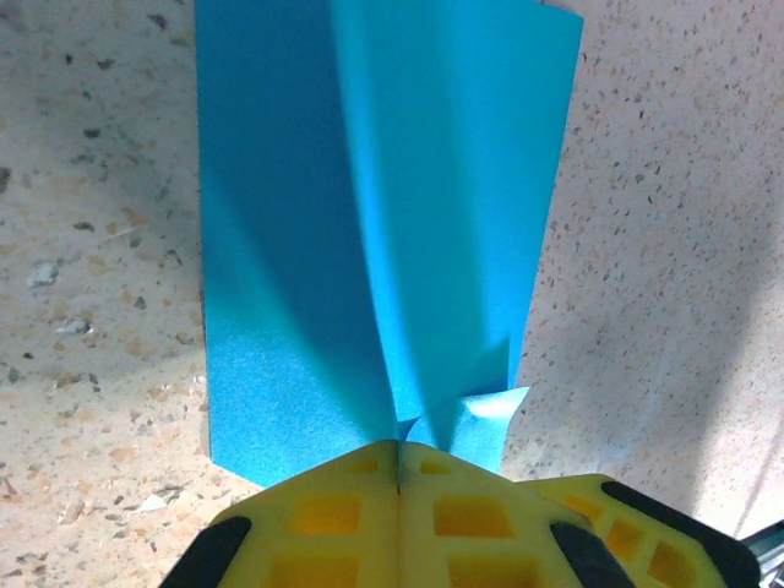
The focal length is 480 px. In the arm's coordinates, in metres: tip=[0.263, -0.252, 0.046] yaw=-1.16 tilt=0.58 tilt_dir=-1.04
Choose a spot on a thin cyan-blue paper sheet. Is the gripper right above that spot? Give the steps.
Thin cyan-blue paper sheet: pixel (382, 137)
Going straight down, the gripper lands at: (322, 382)
Gap right in the picture ≈ 0.019 m
Gap up in the picture ≈ 0.058 m
Picture right, in the arm's axes = (cos(yaw), sin(yaw)) = (cos(-1.16), sin(-1.16)) = (0.399, -0.917)
Picture up, in the arm's axes = (-sin(yaw), cos(yaw)) = (0.917, 0.399)
Move = gap right × picture right + gap up × picture up = 0.019 × (0.399, -0.917) + 0.058 × (0.917, 0.399) = (0.061, 0.006) m
Goal = tip + move = (0.263, -0.252) + (0.061, 0.006) = (0.324, -0.246) m
Distance to move = √(0.061² + 0.006²) = 0.061 m
Lined up (within 0.02 m)? 0.061 ≥ 0.02, so no
